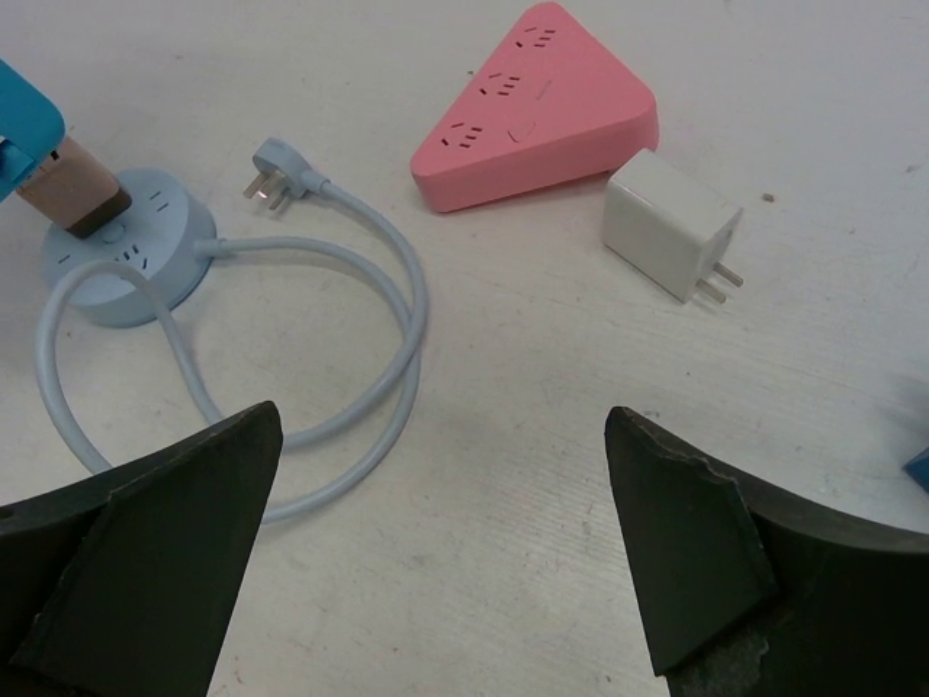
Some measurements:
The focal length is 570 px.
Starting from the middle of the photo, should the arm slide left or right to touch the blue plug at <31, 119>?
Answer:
left
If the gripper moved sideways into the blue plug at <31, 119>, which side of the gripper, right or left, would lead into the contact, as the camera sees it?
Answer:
left
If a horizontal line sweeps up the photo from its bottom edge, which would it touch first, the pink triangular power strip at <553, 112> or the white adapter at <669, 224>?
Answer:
the white adapter
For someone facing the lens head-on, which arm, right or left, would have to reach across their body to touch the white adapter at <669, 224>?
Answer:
right
